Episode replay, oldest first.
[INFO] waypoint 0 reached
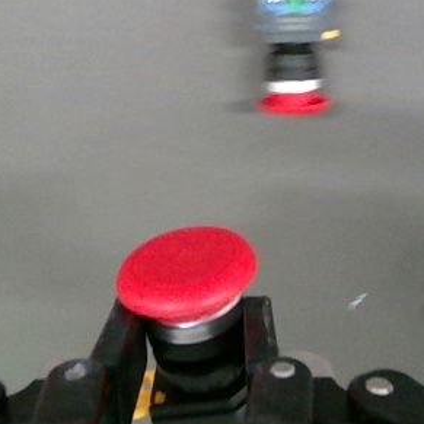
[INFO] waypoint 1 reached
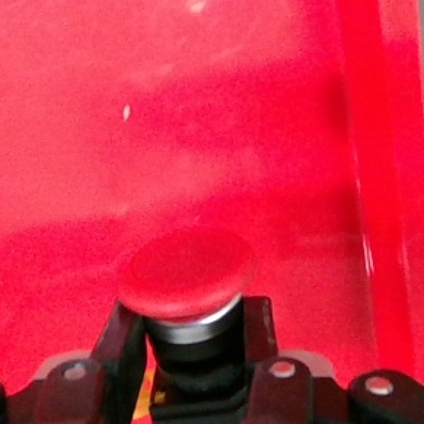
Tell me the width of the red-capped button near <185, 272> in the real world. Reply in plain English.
Measured across, the red-capped button near <185, 272> comes to 34 mm.
